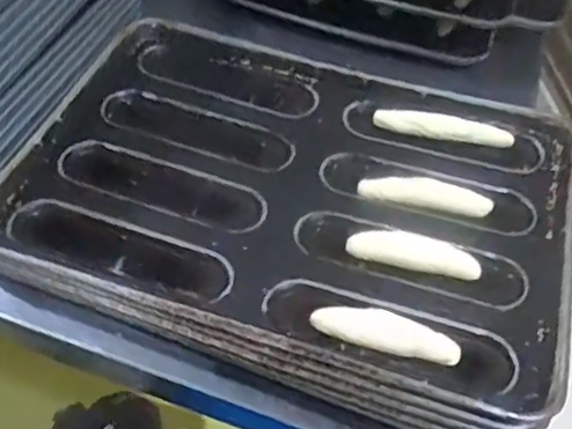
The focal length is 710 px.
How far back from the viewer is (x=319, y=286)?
63.6cm

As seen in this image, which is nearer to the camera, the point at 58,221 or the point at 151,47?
the point at 58,221

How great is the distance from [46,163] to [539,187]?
50.4cm

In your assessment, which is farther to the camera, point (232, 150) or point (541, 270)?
point (232, 150)

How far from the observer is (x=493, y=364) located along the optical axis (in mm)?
592

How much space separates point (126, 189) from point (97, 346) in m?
0.171

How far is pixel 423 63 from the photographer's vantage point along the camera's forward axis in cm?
96.4

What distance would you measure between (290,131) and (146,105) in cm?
16.5

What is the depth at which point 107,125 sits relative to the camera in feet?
2.511

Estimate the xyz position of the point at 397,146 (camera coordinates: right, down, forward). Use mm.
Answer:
(123, -76, 788)

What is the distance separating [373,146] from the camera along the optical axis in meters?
0.788

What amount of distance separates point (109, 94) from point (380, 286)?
1.259 ft

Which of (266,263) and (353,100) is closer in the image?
(266,263)

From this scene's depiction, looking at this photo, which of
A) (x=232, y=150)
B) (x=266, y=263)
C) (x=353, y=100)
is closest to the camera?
(x=266, y=263)

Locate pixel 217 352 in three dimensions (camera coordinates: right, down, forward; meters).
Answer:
(-0.059, 0.117, 0.604)

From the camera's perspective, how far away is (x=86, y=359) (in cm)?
64.1

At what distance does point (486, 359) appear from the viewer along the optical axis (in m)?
0.595

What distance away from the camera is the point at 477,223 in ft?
2.298

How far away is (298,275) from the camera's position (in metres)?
0.641

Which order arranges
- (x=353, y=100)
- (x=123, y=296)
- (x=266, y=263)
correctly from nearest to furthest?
(x=123, y=296) < (x=266, y=263) < (x=353, y=100)

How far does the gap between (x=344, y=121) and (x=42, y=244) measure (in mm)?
354

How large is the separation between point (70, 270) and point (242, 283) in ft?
0.492

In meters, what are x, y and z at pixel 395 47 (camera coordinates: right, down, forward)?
(0.148, -0.226, 0.966)
